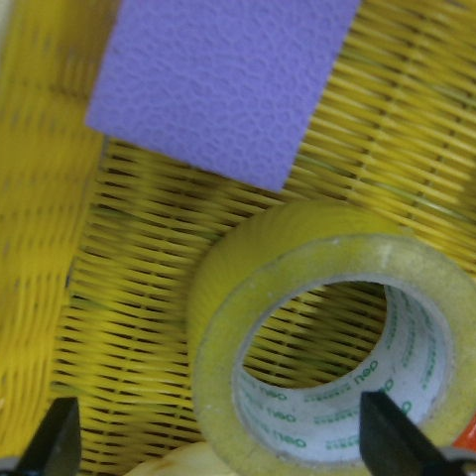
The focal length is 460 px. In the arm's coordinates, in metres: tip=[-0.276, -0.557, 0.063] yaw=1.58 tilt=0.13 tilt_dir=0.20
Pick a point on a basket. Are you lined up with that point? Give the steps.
Basket: at (71, 233)
Going straight down, the gripper lands at: (216, 402)
Offset right in the image ≈ -0.057 m
Offset up in the image ≈ 0.053 m
Image right, in the arm's axes = (cos(yaw), sin(yaw)) = (cos(1.58), sin(1.58)) = (-0.009, 1.000)
Image up, in the arm's axes = (-sin(yaw), cos(yaw)) = (-1.000, -0.009)
Move = offset right * image right + offset up * image up = -0.057 * (-0.009, 1.000) + 0.053 * (-1.000, -0.009) = (-0.052, -0.057) m
Target = tip + move = (-0.276, -0.557) + (-0.052, -0.057) = (-0.328, -0.614) m
Length of the move = sqrt((-0.052)^2 + (-0.057)^2) = 0.077 m
Lined up (within 0.02 m)? 0.077 >= 0.02, so no
